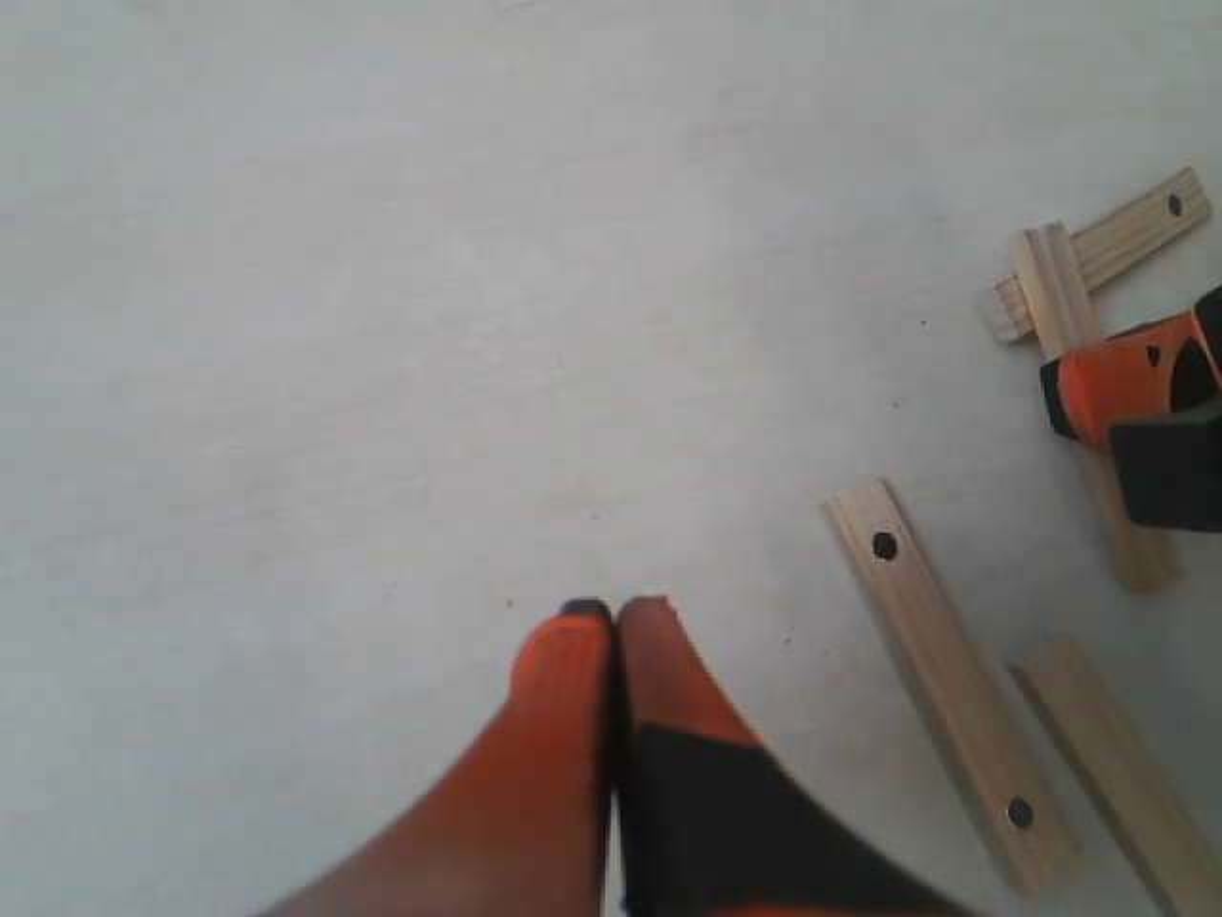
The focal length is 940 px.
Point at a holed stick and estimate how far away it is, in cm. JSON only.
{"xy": [949, 681], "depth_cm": 25.7}
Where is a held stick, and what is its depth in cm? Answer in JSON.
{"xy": [1054, 287], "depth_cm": 30.6}
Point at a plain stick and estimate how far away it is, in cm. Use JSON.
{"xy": [1127, 774], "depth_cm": 26.0}
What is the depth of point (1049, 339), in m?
0.298
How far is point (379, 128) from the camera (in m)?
0.276
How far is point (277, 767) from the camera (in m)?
0.217
